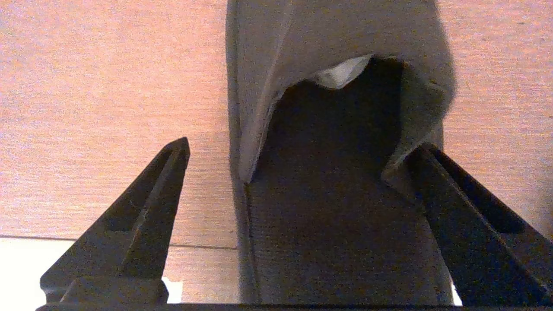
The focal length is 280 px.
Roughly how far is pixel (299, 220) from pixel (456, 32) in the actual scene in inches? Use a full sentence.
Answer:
The distance of pixel (299, 220) from pixel (456, 32) is about 6.2 inches.
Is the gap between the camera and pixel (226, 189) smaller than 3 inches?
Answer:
no
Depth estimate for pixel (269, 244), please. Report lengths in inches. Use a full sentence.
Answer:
Pixel (269, 244) lies at roughly 4.1 inches from the camera.
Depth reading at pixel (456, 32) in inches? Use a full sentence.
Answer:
In camera coordinates, pixel (456, 32) has a depth of 6.7 inches.
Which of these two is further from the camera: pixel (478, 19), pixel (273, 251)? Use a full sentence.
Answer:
In this photo, of pixel (478, 19) and pixel (273, 251), the more distant one is pixel (478, 19).
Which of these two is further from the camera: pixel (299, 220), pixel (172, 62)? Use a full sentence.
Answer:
Of pixel (299, 220) and pixel (172, 62), the one sitting further away is pixel (172, 62).
